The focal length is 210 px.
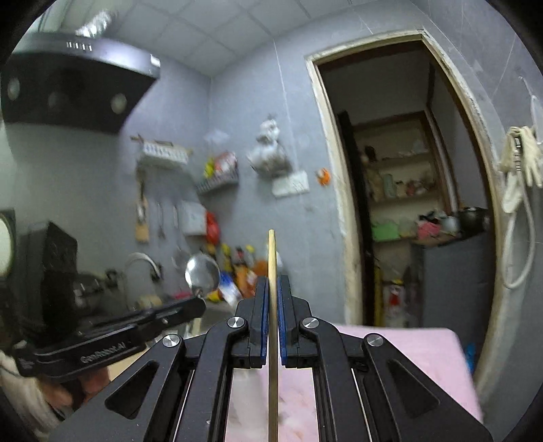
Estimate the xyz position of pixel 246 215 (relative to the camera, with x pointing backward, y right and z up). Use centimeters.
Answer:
(-107.5, -11.8, 6.2)

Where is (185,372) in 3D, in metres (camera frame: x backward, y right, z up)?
(-0.062, -0.032, -0.056)

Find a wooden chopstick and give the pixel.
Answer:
(272, 252)

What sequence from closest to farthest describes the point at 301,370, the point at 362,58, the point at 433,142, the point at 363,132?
1. the point at 301,370
2. the point at 362,58
3. the point at 433,142
4. the point at 363,132

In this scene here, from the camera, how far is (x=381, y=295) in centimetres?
160.1

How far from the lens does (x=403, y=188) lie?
171.7cm

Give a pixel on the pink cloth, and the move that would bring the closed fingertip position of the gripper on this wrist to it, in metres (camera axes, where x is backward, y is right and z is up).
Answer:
(407,350), offset (-0.175, 0.285, -0.219)

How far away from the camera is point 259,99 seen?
1.035 meters

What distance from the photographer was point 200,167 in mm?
1190

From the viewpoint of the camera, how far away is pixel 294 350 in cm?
7.0

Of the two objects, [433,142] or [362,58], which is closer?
[362,58]

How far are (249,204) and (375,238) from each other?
1.291 m

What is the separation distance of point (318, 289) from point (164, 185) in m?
0.908

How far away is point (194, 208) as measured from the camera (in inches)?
41.12

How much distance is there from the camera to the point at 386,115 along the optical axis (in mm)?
1649

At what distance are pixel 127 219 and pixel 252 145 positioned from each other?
28.91 inches

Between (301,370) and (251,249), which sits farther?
(251,249)

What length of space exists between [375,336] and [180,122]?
1349 mm

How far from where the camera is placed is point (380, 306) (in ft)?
5.153
